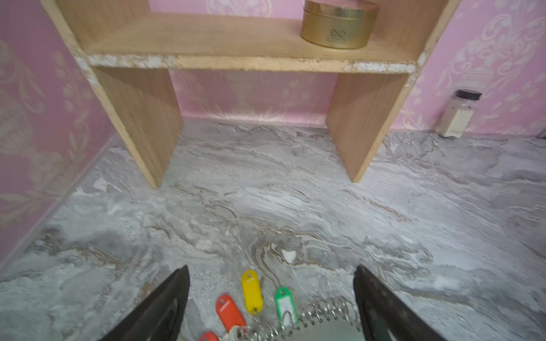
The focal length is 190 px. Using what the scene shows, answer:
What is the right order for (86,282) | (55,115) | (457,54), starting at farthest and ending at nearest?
(457,54) > (55,115) > (86,282)

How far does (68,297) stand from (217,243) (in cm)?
18.6

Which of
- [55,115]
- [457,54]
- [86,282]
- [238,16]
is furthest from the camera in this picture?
[457,54]

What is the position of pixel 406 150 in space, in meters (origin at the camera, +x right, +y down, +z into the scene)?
(0.331, -0.039, 0.465)

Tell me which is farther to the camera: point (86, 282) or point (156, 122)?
point (156, 122)

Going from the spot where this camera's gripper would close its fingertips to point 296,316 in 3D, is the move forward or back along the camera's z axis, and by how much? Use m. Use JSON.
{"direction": "forward", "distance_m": 0.146}

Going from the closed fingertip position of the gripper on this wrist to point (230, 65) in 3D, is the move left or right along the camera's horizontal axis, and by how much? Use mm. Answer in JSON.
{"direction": "left", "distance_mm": 45}

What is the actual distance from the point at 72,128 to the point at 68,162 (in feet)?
0.22

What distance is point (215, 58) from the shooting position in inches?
8.29

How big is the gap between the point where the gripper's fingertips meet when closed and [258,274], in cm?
19.7

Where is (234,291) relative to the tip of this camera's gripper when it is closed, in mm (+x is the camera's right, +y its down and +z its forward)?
(-47, 103, 160)

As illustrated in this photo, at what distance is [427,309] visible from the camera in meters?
0.25

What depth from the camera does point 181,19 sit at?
30.7cm

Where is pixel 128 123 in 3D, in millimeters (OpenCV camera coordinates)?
(-200, -57, 269)

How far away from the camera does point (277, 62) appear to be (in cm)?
21.7

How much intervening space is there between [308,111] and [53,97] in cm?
53.4

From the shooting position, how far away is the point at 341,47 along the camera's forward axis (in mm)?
246

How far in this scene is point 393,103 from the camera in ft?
0.88

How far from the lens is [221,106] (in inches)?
20.02

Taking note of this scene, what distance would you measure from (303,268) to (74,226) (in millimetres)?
359

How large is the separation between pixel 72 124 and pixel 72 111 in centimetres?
2.3

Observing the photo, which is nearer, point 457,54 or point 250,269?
point 250,269

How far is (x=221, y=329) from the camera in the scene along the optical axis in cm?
22.8

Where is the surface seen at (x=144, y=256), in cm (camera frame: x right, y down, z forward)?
(-18.1, 12.1, 27.6)

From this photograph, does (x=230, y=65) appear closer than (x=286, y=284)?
Yes

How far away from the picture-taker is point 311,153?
438mm

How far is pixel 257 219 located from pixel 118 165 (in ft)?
1.00
